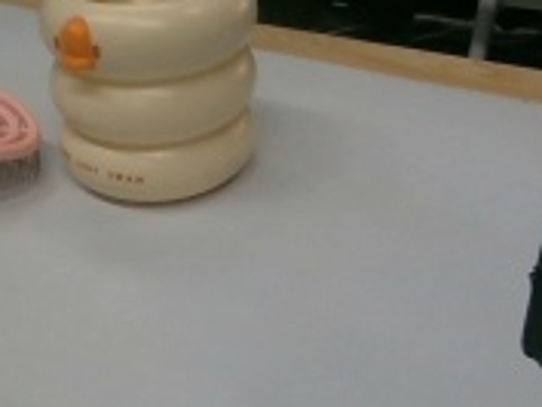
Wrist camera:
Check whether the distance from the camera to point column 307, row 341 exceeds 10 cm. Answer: yep
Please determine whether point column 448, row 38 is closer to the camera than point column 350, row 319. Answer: nope
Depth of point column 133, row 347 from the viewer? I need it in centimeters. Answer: 24.9 cm
